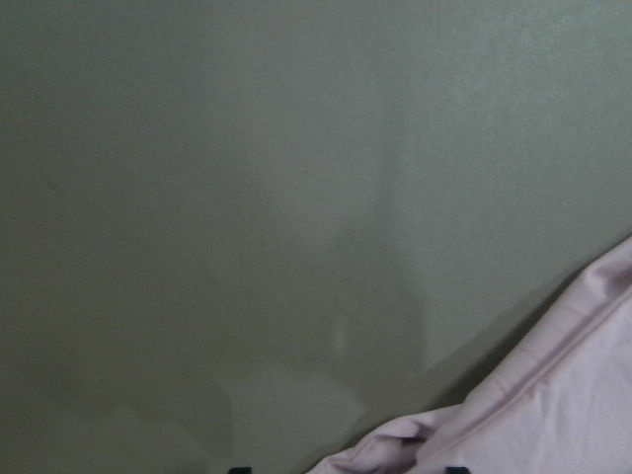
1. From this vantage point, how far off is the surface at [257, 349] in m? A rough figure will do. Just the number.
0.18
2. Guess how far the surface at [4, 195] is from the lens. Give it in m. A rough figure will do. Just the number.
0.17
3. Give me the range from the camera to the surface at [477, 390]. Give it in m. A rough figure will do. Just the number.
0.19
